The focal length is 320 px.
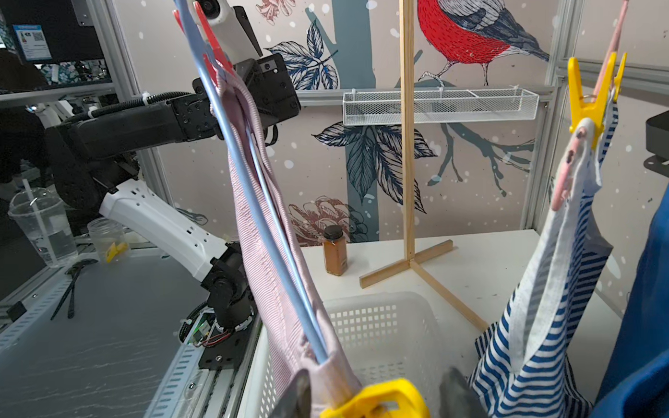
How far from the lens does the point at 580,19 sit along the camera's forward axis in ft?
2.181

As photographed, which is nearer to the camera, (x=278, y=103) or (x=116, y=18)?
(x=278, y=103)

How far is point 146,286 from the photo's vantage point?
2.657ft

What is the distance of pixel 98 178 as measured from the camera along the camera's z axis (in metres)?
0.540

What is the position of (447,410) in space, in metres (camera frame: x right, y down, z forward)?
(0.031, 0.051, 0.086)

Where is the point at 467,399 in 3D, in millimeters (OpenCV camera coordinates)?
(33, 43, 77)

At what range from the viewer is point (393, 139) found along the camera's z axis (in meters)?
0.839

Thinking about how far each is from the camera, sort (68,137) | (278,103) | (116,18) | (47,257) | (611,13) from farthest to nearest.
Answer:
(47,257), (116,18), (611,13), (68,137), (278,103)

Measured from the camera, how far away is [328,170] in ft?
2.892

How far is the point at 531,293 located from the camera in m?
0.249

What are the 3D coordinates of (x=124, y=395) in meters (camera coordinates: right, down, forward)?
(-0.331, 0.278, 0.573)

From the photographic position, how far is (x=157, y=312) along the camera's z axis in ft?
2.395

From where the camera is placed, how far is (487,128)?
32.16 inches

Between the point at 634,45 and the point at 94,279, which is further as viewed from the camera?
the point at 94,279

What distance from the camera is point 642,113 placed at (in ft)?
1.791

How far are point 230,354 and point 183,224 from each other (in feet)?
0.752

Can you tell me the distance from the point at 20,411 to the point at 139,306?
0.216 m

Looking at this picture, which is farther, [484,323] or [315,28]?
[315,28]

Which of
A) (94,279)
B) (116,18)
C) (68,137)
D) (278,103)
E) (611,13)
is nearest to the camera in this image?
(278,103)

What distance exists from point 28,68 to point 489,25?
105.6 cm

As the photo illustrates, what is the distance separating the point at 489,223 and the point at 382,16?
61.6 cm

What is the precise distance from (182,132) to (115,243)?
58.8 centimetres

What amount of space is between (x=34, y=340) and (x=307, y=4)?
0.832 m
